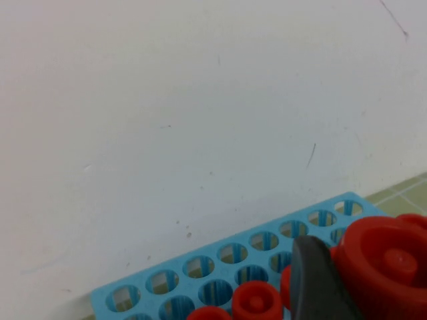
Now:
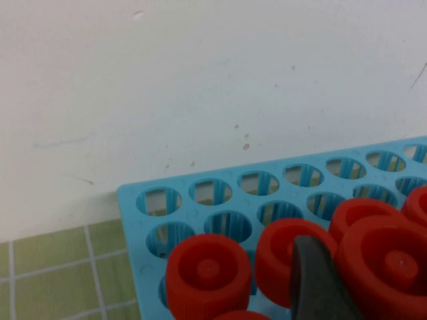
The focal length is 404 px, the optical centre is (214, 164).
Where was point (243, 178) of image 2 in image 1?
[187, 264]
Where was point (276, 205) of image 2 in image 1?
[215, 282]
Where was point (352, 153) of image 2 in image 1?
[269, 226]
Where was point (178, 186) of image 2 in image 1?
[137, 282]
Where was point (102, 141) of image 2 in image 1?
[72, 257]
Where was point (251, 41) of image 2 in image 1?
[174, 161]
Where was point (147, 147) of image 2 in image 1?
[109, 252]
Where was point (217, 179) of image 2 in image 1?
[166, 270]
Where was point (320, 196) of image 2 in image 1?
[246, 268]
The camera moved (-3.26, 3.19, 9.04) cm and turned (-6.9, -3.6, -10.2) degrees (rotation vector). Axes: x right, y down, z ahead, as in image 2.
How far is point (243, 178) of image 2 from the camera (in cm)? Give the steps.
Match in image 1: (187, 264)
Lens distortion: small
Corrected for the turn = (187, 264) rotated by (6.9, 3.6, 10.2) degrees = (200, 210)
Shift in x = 200 - 243 = -43 px
Pixels from centre = 200 - 214 = -14 px
Depth = (focal length * move right - pixels from centre * move ahead) / shift = (404 * (-3.26) - (-14) * 9.04) / (-43) = (-1317.04 - (-126.56)) / (-43) = -1190.48 / (-43) = 27.7 cm
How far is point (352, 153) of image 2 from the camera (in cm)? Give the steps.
Match in image 1: (269, 226)
Lens distortion: small
Corrected for the turn = (269, 226) rotated by (6.9, 3.6, 10.2) degrees = (287, 188)
Shift in x = 287 - 352 = -65 px
Pixels from centre = 287 - 214 = 73 px
Depth = (focal length * move right - pixels from centre * move ahead) / shift = (404 * (-3.26) - 73 * 9.04) / (-65) = (-1317.04 - 659.92) / (-65) = -1976.96 / (-65) = 30.4 cm
